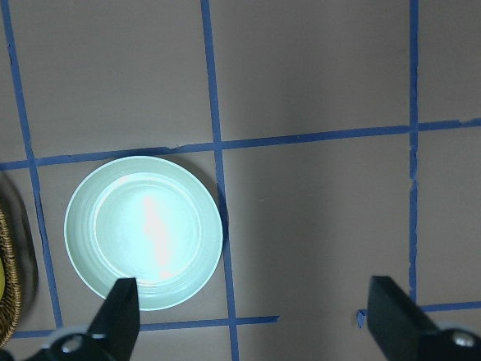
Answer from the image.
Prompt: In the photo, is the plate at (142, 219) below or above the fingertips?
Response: The plate at (142, 219) appears above the fingertips in the photo.

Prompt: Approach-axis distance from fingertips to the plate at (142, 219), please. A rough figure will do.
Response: Ignoring sideways offset, the plate at (142, 219) is ahead of the fingertips along the gripper's axis by 318 mm.

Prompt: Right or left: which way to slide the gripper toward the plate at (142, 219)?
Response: In this image, the plate at (142, 219) sits on the gripper's left.

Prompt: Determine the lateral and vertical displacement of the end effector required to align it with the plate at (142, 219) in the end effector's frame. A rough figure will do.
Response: The in-plane displacement from the gripper axis to the plate at (142, 219) amounts to 123 mm to the left and 59 mm down.

